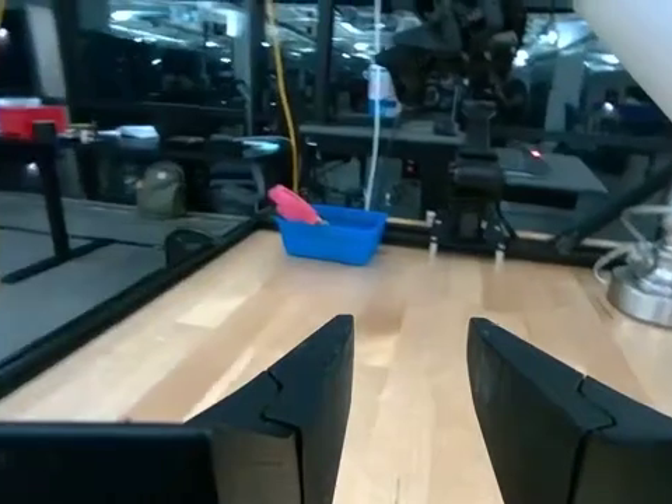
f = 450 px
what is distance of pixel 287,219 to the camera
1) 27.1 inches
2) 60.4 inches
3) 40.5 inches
1) 27.1 inches
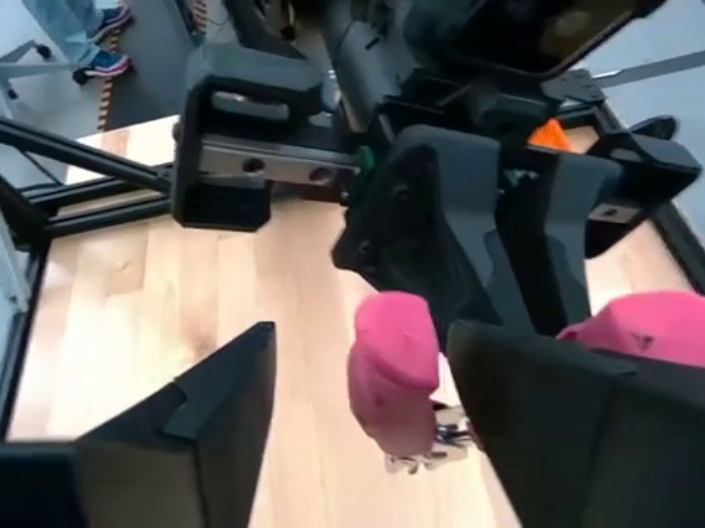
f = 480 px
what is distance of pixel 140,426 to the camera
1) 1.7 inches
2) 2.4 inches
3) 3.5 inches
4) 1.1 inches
2) 2.4 inches
